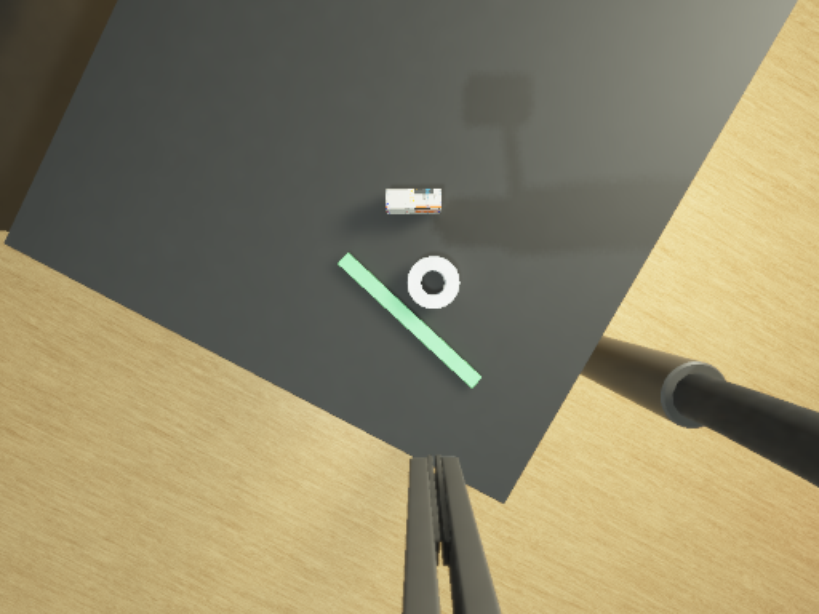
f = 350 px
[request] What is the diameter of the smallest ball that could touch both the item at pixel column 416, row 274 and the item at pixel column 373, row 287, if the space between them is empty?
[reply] Roughly 1.4 centimeters
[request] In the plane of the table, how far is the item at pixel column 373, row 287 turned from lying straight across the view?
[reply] Roughly 43 deg
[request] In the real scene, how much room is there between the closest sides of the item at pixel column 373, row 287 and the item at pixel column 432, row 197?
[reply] Roughly 7.1 centimeters
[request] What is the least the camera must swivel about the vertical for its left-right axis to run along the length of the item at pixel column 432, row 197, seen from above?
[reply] Roughly 1 deg
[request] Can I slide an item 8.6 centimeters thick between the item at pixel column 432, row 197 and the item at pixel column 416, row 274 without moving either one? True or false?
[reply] False
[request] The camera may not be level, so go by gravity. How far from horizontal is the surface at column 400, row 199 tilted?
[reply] Roughly 0 deg
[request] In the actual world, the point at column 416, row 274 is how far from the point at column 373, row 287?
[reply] Roughly 5.9 centimeters
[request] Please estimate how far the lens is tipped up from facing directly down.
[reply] Roughly 4 deg
